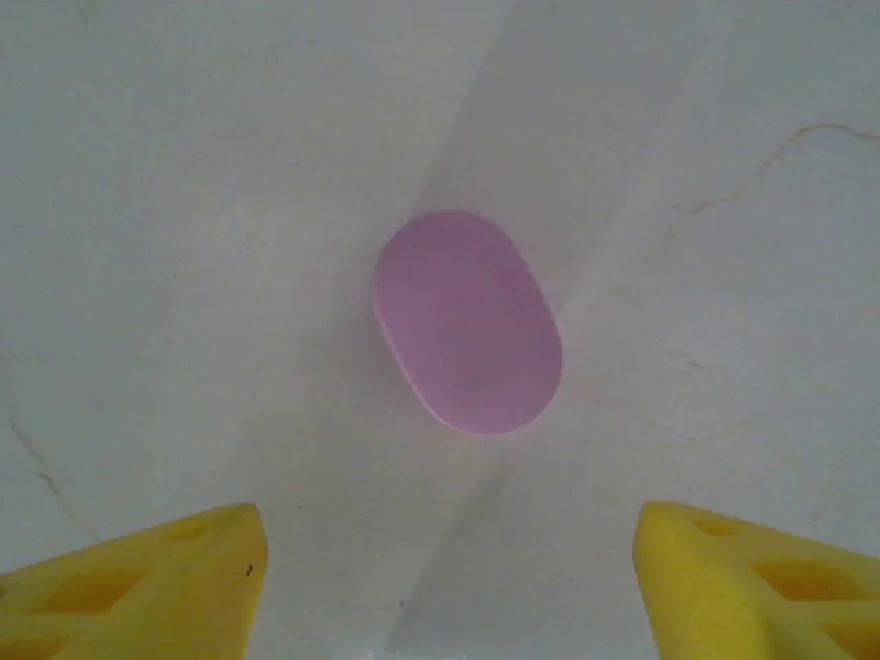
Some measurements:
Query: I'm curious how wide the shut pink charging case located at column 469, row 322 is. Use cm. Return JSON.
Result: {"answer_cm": 4}
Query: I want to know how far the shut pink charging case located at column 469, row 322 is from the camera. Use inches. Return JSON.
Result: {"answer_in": 5}
